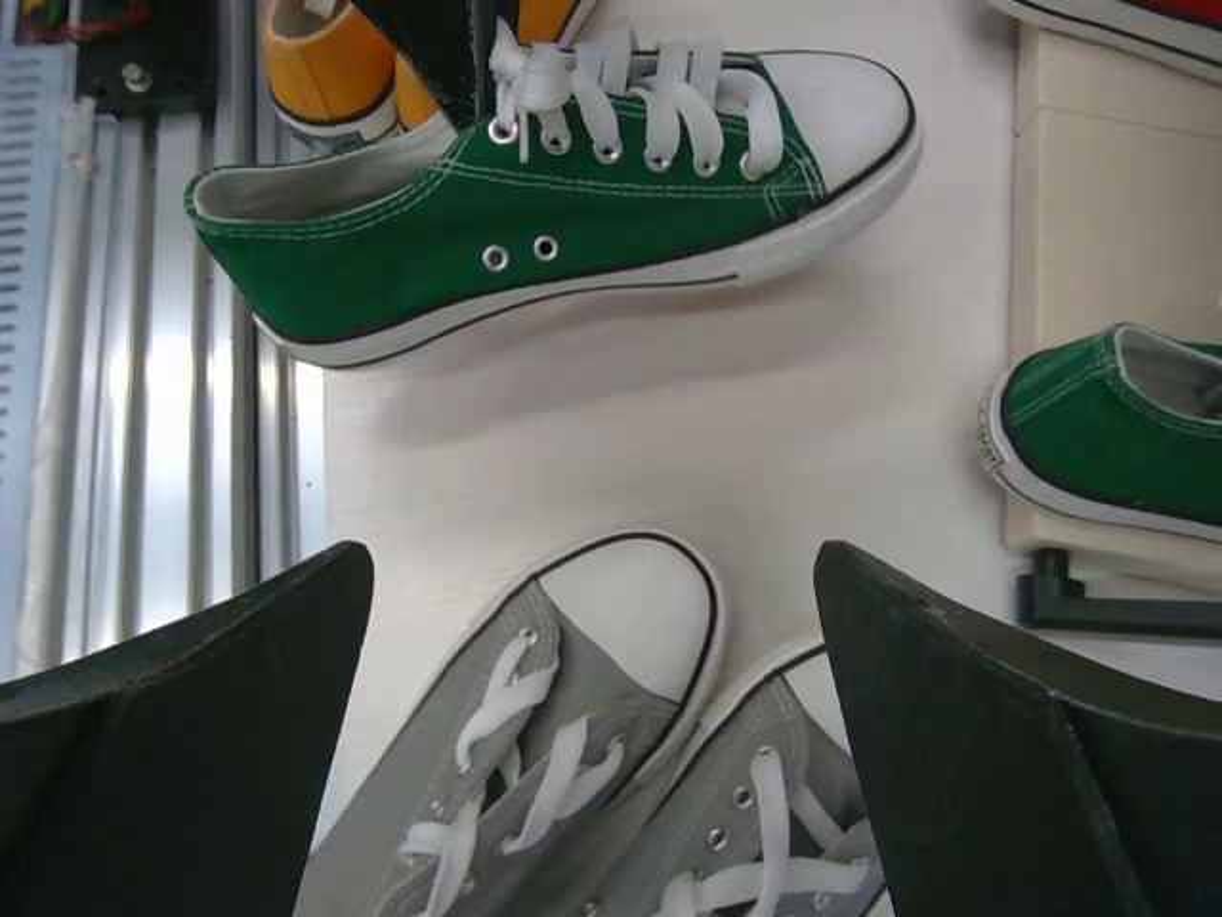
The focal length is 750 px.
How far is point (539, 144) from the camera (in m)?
0.238
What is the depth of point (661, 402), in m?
0.351
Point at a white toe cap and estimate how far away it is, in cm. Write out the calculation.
Position in the image: (638, 597)
Opposite edges: (591, 549), (705, 656)
Size in pixels = sqrt((705 - 591)^2 + (656 - 549)^2) = 156 px
Real size ≈ 5.9 cm
Distance = focal length * real size / size in pixels = 750 * 5.9 / 156 = 28.4 cm
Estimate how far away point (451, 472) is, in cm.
33.9
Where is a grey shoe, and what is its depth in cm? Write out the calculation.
Position in the image: (566, 705)
Opposite edges: (432, 683), (600, 820)
Size in pixels = sqrt((600 - 432)^2 + (820 - 683)^2) = 217 px
Real size ≈ 8.0 cm
Distance = focal length * real size / size in pixels = 750 * 8.0 / 217 = 27.6 cm
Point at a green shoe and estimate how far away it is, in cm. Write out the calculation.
Position in the image: (676, 163)
Opposite edges: (205, 243), (907, 96)
Size in pixels = sqrt((907 - 205)^2 + (243 - 96)^2) = 717 px
Real size ≈ 24.9 cm
Distance = focal length * real size / size in pixels = 750 * 24.9 / 717 = 26.0 cm
